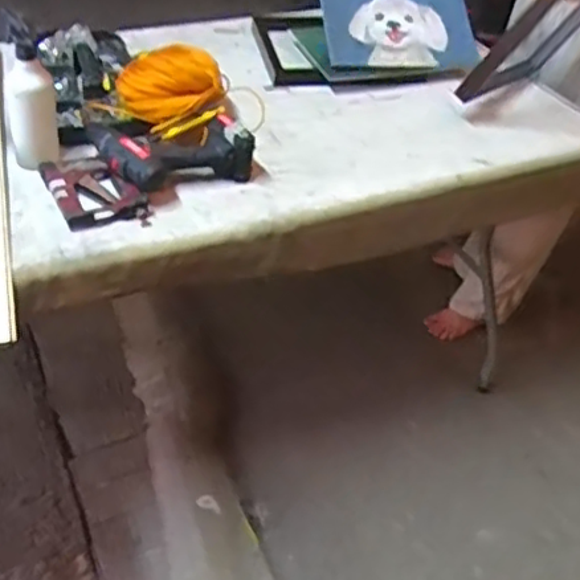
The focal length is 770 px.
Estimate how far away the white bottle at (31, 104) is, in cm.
118.6
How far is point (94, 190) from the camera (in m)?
1.155
